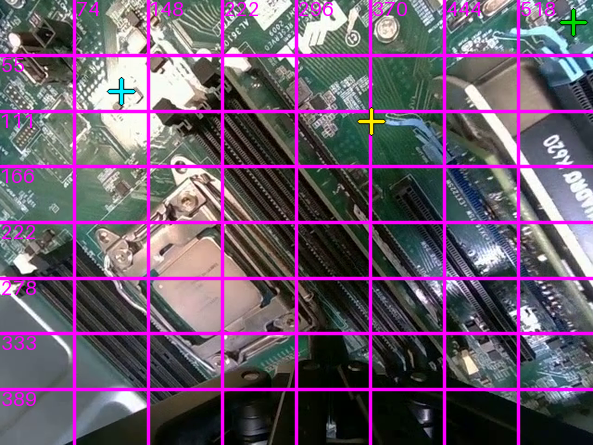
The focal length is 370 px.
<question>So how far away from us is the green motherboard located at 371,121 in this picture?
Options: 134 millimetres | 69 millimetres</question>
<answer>134 millimetres</answer>
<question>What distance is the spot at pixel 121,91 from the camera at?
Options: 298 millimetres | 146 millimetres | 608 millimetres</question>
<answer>146 millimetres</answer>
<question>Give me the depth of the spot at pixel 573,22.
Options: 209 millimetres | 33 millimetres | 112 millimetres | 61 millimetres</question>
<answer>112 millimetres</answer>
